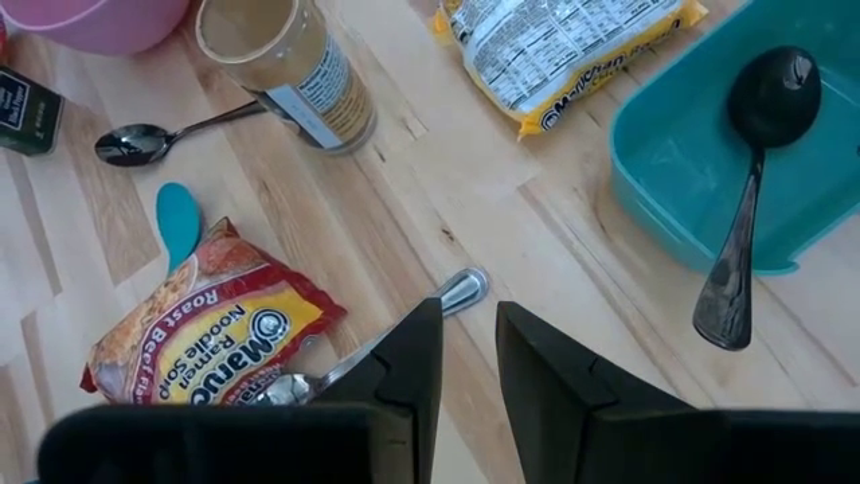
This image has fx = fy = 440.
Are both of these false from the camera's view: 'the red ramen packet at column 198, row 350 is left of the gripper' and 'the gripper is right of the red ramen packet at column 198, row 350'?
no
If the robot shifts sideways to the camera's right, does it go toward or away from the red ramen packet at column 198, row 350?
away from
